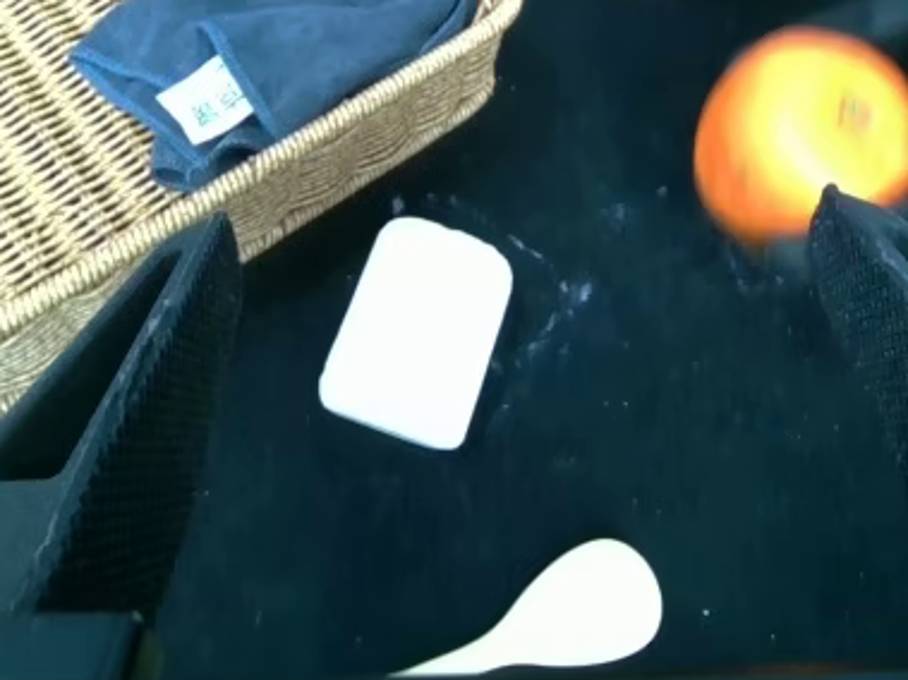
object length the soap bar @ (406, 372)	85 millimetres.
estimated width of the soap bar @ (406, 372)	57 millimetres.
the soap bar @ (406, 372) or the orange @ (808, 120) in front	The orange.
